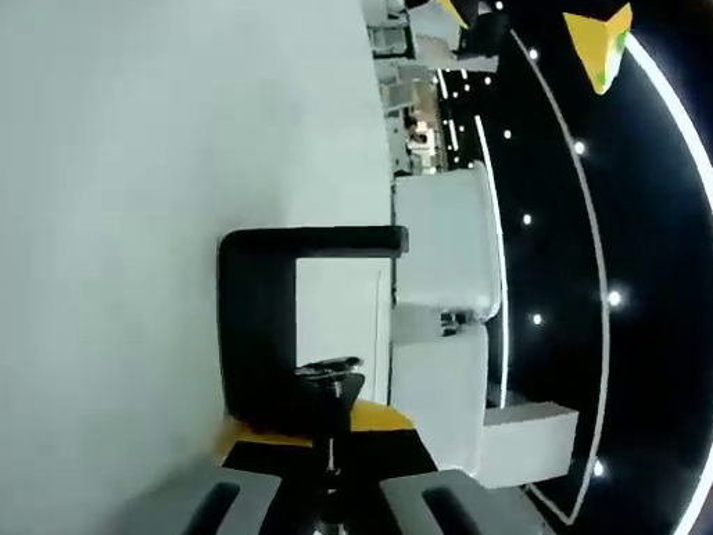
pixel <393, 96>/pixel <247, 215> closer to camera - Pixel <247, 215>.
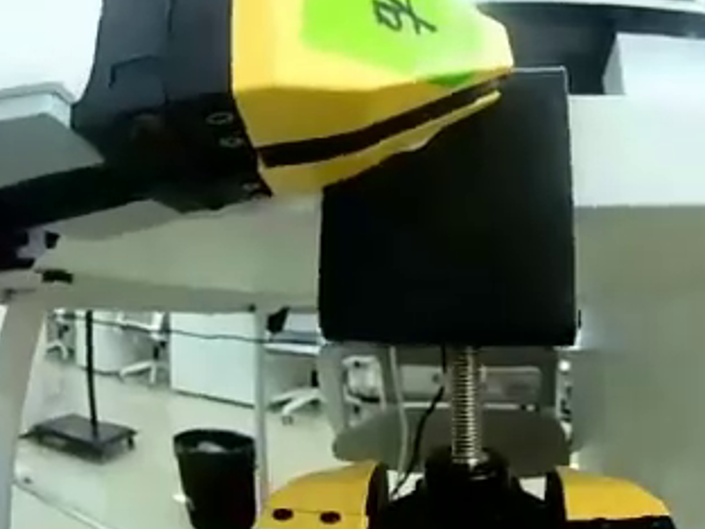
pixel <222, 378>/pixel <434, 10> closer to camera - Pixel <434, 10>.
